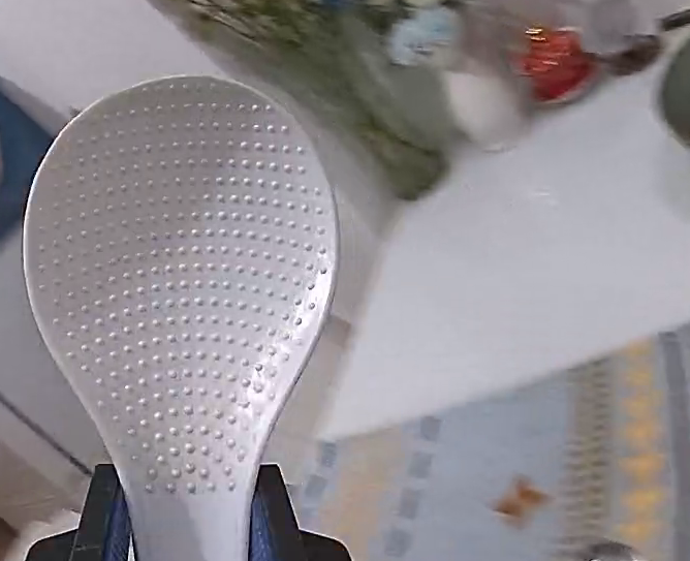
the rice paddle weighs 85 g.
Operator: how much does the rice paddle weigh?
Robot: the rice paddle weighs 85 g.
Operator: How far is it from the flower vase at x=408, y=108 over to the white dimpled rice paddle at x=181, y=263?
Robot: 90.0 cm
Operator: What's the depth of the white dimpled rice paddle at x=181, y=263 in this frame?
Robot: 12.3 cm
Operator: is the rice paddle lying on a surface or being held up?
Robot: it's being held up by its handle in the gripper.
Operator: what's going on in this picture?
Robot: a gripper is holding up a pale, bumpy rice paddle, with a blurry white surface, some greenery and a patterned blue cloth behind it.
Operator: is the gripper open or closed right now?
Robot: closed around a handle
